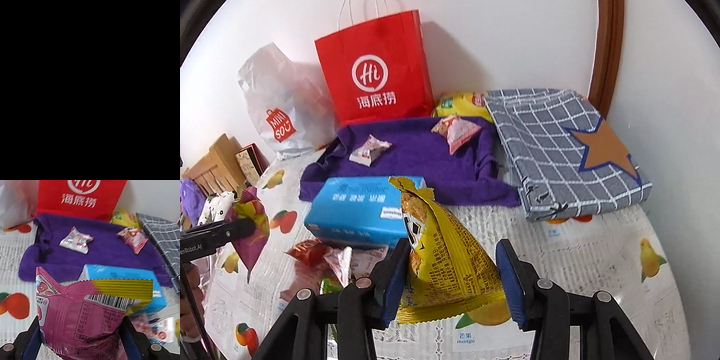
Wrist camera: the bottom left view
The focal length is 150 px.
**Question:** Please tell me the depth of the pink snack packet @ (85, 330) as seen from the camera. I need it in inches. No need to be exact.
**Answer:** 3 in

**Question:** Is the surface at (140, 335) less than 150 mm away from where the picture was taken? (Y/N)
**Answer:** Y

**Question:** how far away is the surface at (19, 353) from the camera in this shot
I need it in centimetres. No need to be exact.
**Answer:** 6 cm

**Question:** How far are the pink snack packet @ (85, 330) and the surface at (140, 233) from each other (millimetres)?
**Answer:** 388 mm

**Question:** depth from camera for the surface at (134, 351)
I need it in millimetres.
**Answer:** 74 mm

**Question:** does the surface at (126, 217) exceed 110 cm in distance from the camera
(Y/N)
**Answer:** N

